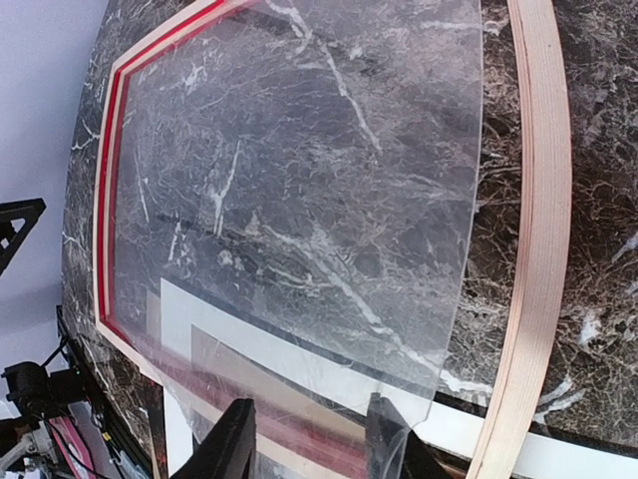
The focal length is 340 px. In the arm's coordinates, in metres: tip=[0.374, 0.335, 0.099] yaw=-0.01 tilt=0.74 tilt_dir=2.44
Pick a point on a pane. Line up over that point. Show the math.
Pane: at (300, 180)
Where the gripper would land: (407, 342)
Offset right in the image ~ -0.065 m
Offset up in the image ~ 0.086 m
Image right, in the arm's axes = (cos(yaw), sin(yaw)) = (cos(-0.01), sin(-0.01)) = (1.000, -0.010)
Image up, in the arm's axes = (-sin(yaw), cos(yaw)) = (0.010, 1.000)
Move = offset right * image right + offset up * image up = -0.065 * (1.000, -0.010) + 0.086 * (0.010, 1.000) = (-0.064, 0.087) m
New position = tip + move = (0.374, 0.335) + (-0.064, 0.087) = (0.310, 0.422) m
Length of the move = sqrt((-0.064)**2 + 0.087**2) = 0.108 m
Lined up already (within 0.02 m)? 0.108 >= 0.02, so no
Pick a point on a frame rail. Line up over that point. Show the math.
Frame rail: at (538, 200)
Where the gripper would land: (407, 342)
Offset right in the image ~ 0.062 m
Offset up in the image ~ 0.067 m
Image right, in the arm's axes = (cos(yaw), sin(yaw)) = (cos(-0.01), sin(-0.01)) = (1.000, -0.010)
Image up, in the arm's axes = (-sin(yaw), cos(yaw)) = (0.010, 1.000)
Move = offset right * image right + offset up * image up = 0.062 * (1.000, -0.010) + 0.067 * (0.010, 1.000) = (0.063, 0.066) m
New position = tip + move = (0.374, 0.335) + (0.063, 0.066) = (0.437, 0.401) m
Length of the move = sqrt(0.063**2 + 0.066**2) = 0.091 m
Lined up already (within 0.02 m)? 0.091 >= 0.02, so no
